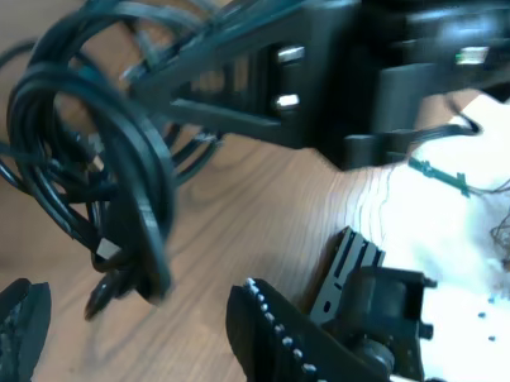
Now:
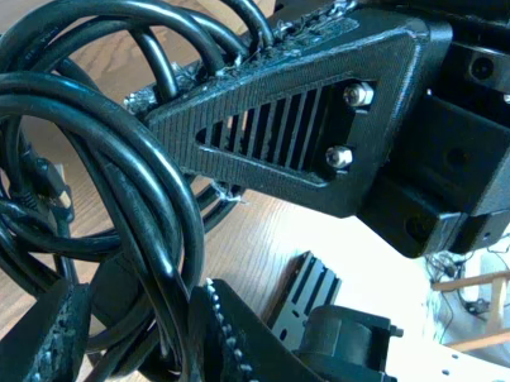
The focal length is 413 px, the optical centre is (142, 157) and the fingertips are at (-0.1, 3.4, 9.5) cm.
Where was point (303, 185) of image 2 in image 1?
[260, 125]
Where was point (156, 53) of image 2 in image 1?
[144, 39]
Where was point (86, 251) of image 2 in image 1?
[100, 193]
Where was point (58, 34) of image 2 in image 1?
[73, 34]
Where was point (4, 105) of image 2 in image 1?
[42, 87]
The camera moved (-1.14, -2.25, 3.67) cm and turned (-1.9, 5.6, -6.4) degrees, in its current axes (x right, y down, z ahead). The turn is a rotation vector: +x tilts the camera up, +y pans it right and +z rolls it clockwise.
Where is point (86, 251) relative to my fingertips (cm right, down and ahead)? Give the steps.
Match in image 1: (100, 193)
Lens distortion: small
Without the rotation = (100, 193) rotated by (1.9, -5.6, 6.4) degrees = (56, 172)
Shift in y = 172 − 251 = -79 px
Pixels from centre = 172 − 157 = 15 px
Depth = (focal length × move down − pixels from centre × move ahead) ÷ shift = (413 × (-2.25) − 15 × 3.67) ÷ (-79) = (-929.25 − 55.05) ÷ (-79) = -984.3 ÷ (-79) = 12.5 cm
Right of the camera = (x − centre x) × depth ÷ focal length = (86 − 142) × 12.5 ÷ 413 = -1.7 cm
Down from the camera = (y − centre y) × depth ÷ focal length = (251 − 157) × 12.5 ÷ 413 = 2.8 cm
Offset = (right, down, depth) − fingertips = (-1.7, 2.8, 12.5) − (-0.1, 3.4, 9.5) = (-1.6, -0.6, 3.0) cm
Between the fingers? no
